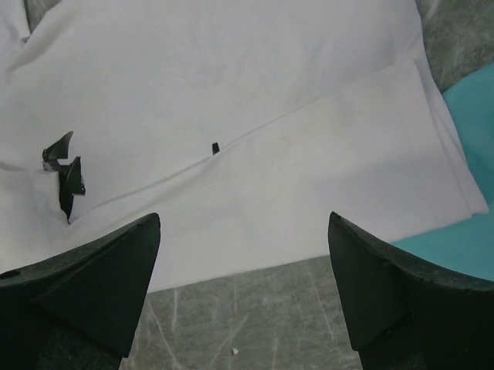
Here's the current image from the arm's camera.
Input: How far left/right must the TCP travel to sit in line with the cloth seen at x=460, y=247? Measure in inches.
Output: Right by 6.6 inches.
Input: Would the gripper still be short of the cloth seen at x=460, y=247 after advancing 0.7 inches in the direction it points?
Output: Yes.
